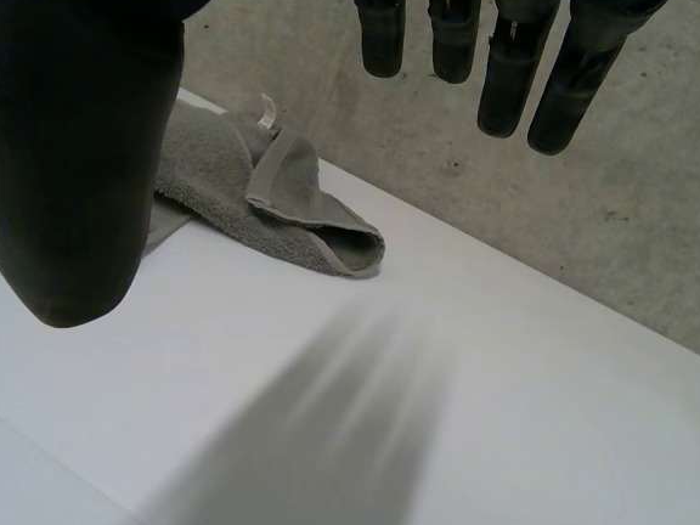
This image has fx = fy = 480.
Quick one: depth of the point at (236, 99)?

The point at (236, 99) sits about 72 centimeters away.

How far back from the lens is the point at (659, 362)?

Roughly 52 centimeters.

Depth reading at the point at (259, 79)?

70 centimeters.

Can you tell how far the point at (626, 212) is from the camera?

That's 58 centimeters.

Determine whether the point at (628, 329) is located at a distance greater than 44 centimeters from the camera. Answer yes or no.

Yes.

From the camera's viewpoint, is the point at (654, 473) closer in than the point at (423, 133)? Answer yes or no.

Yes.

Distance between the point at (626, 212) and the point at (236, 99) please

About 56 centimeters apart.

